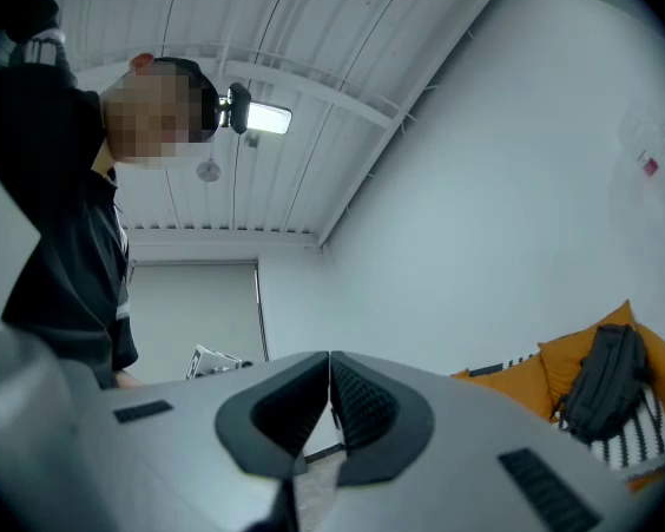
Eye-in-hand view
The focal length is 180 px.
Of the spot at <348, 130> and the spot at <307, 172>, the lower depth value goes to the spot at <348, 130>.
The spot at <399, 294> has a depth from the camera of 5.2 feet.
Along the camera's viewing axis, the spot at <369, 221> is 6.3 feet out.
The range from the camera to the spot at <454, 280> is 3.8 feet.
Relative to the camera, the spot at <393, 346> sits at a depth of 5.3 feet.
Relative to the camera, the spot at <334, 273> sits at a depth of 8.2 feet.
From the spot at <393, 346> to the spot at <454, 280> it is 2.9 feet.
